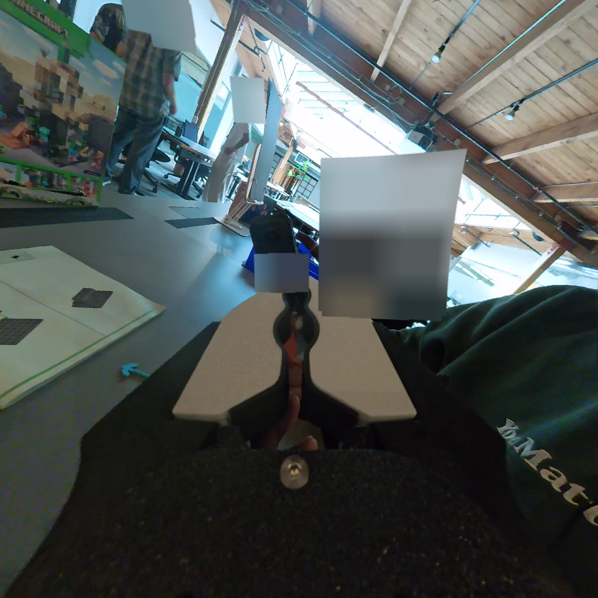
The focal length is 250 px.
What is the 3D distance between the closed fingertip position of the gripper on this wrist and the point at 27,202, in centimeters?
53.8

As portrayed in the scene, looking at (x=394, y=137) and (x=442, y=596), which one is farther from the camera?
(x=394, y=137)

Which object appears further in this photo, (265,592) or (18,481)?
(18,481)

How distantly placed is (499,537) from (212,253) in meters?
0.700

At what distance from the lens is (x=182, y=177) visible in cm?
372.8

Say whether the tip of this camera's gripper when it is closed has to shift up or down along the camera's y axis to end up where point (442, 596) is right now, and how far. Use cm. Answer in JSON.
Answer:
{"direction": "down", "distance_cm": 5.2}

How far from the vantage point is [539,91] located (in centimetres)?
296.3

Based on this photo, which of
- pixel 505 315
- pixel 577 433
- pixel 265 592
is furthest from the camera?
pixel 505 315

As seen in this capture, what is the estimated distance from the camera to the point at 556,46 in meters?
2.477

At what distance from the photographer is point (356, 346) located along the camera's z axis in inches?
3.33

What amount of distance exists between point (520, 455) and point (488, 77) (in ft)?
14.429

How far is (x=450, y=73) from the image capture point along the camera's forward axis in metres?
3.453

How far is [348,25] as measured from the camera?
3655 millimetres

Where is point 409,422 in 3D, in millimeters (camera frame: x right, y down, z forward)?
(27, 31, 62)

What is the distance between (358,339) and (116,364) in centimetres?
27.6

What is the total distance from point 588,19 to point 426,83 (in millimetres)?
1986

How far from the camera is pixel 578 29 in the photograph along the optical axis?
7.408 feet

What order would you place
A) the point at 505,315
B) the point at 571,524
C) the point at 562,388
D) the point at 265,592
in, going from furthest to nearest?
1. the point at 505,315
2. the point at 562,388
3. the point at 571,524
4. the point at 265,592

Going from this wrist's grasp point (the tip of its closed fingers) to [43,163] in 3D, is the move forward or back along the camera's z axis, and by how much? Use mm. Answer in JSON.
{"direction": "forward", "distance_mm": 264}

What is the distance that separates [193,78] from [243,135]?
3170 mm

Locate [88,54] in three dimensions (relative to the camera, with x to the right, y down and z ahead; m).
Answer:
(-0.328, -0.381, 0.392)

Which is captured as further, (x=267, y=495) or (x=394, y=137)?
(x=394, y=137)

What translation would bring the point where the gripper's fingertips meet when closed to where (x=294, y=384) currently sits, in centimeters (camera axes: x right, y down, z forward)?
(-0.3, 9.4, 10.5)

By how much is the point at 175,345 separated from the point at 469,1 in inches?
167.11

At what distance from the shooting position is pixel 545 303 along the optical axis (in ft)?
0.949

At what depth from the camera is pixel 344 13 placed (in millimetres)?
3486

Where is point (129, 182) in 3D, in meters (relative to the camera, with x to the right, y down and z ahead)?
(-1.749, -1.197, 2.588)
